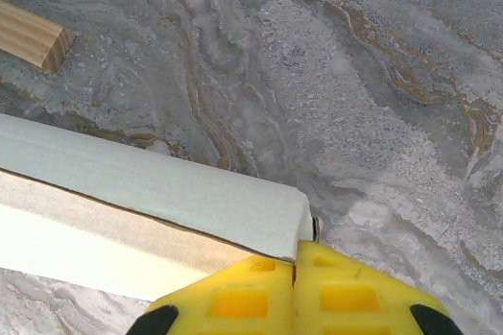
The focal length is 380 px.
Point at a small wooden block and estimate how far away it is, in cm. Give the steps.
Position in the image: (11, 29)
Edges: (12, 54), (31, 13)
Size in pixels = sqrt((31 - 12)^2 + (54 - 13)^2) = 45 px
Real size: about 2.9 cm
Depth = focal length * real size / size in pixels = 380 * 2.9 / 45 = 24.5 cm
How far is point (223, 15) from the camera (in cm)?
24.8
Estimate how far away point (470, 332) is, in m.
0.207
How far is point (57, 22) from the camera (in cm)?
25.3
